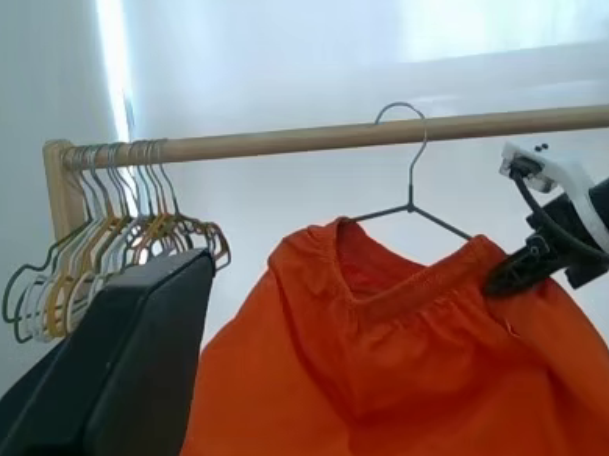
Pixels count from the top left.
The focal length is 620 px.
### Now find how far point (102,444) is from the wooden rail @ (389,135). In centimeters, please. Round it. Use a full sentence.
The segment joining the wooden rail @ (389,135) and point (102,444) has a length of 69 centimeters.

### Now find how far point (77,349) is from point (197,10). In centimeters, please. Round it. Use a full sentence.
The segment joining point (197,10) and point (77,349) has a length of 118 centimeters.

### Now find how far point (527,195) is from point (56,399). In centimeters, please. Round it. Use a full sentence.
The segment joining point (56,399) and point (527,195) has a length of 44 centimeters.

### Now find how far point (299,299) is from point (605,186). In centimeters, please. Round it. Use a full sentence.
The segment joining point (605,186) and point (299,299) has a length of 24 centimeters.

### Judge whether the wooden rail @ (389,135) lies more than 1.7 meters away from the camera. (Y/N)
N.

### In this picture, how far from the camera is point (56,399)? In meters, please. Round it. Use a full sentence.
Looking through the camera, point (56,399) is about 0.07 meters away.

